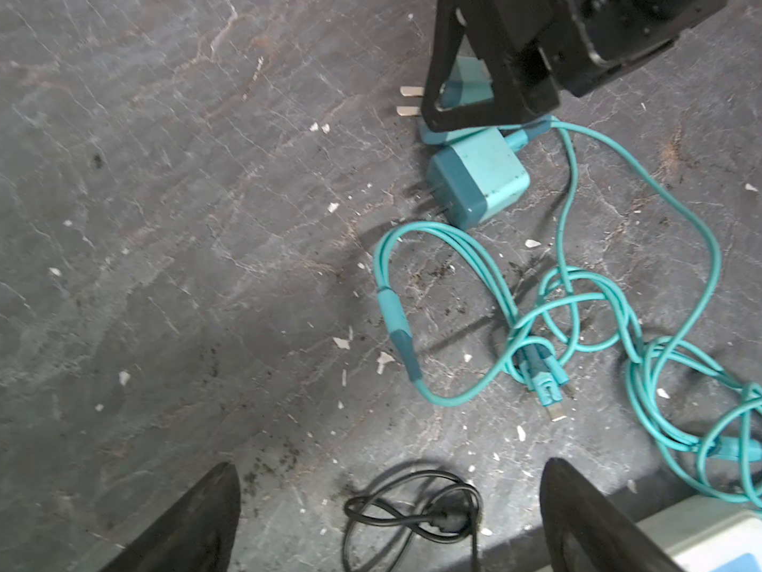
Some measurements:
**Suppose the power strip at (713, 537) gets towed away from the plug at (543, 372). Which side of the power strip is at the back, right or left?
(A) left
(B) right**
A

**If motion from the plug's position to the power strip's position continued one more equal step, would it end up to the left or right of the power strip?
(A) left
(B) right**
B

